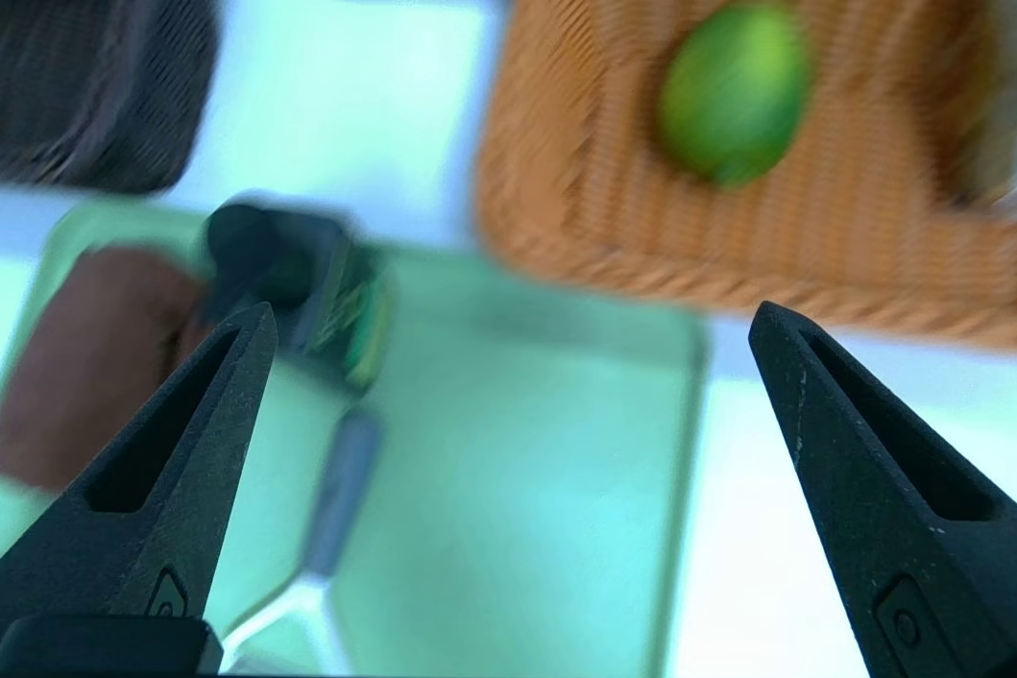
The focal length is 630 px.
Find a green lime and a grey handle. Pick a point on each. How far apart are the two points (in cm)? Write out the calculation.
Green lime: pixel (732, 99), depth ~ 27.5 cm
Grey handle: pixel (356, 438), depth ~ 31.2 cm
Gap across the image ~ 23.1 cm
Depth gap = 31.2 - 27.5 = 3.7 cm
Total distance = sqrt(gap across the image**2 + depth gap**2) = sqrt(23.1**2 + 3.7**2) = 23.4 cm
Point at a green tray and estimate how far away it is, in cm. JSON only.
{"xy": [505, 579], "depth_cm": 30.4}
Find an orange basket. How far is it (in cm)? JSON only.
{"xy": [842, 238], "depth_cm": 31.1}
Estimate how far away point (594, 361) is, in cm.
32.5
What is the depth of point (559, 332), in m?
0.331
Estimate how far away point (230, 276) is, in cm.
21.3
